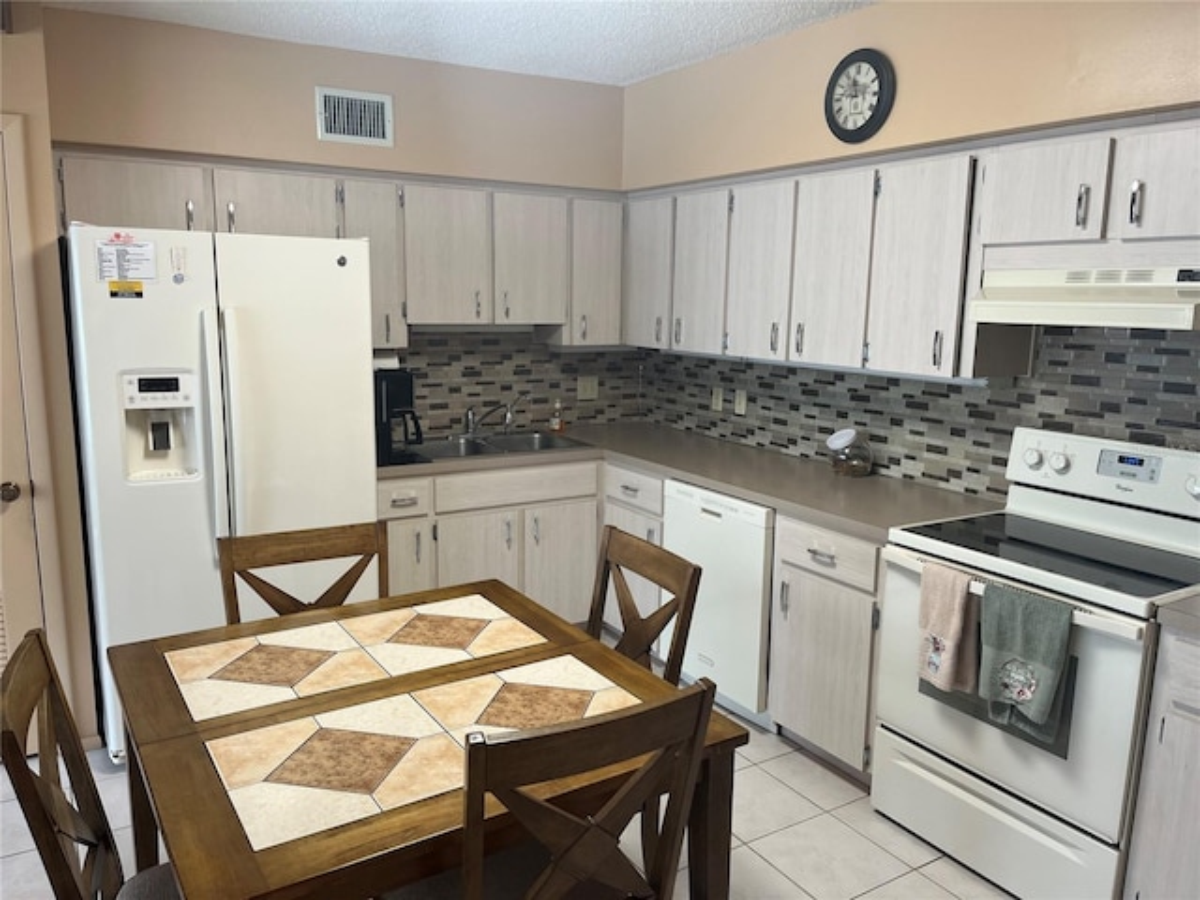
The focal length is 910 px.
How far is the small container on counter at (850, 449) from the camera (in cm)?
336.3
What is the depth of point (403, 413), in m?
3.652
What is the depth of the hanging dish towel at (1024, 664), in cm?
218.8
